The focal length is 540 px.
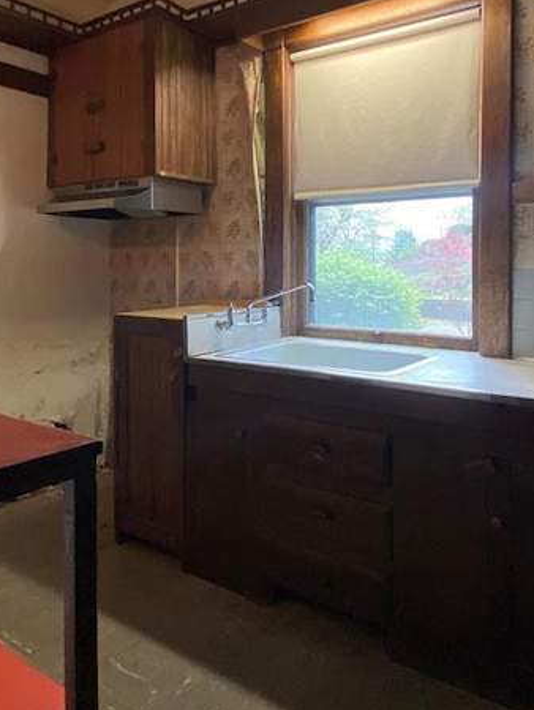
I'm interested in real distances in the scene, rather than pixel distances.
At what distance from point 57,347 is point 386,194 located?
6.75 ft

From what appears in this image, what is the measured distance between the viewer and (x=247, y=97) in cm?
254

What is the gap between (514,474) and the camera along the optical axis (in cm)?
146

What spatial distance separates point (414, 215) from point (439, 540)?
130 centimetres

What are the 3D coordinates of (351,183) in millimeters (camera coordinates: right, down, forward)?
(382, -772, 2274)

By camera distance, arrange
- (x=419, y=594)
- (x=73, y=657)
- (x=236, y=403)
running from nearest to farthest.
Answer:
(x=73, y=657)
(x=419, y=594)
(x=236, y=403)

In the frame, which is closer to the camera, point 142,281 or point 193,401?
point 193,401

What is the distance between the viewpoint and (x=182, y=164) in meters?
2.57

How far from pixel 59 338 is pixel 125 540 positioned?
1.20 metres

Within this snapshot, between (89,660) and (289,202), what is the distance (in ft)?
6.54

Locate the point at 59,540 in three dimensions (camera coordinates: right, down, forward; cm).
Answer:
(-91, 80, 276)

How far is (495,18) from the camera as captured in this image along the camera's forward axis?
1739mm

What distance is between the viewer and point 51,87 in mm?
2933

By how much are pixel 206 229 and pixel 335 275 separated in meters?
0.78

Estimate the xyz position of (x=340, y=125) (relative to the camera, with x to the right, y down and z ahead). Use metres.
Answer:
(0.33, -1.04, 2.26)

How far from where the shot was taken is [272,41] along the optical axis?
2.38 meters

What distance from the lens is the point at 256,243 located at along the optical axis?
2645 millimetres

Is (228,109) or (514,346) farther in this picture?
(228,109)

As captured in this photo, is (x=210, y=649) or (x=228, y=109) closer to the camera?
(x=210, y=649)

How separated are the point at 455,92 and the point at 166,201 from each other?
1419mm

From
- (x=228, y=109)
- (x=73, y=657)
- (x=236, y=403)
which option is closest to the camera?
(x=73, y=657)

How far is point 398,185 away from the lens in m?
2.13

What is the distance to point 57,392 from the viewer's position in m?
3.29
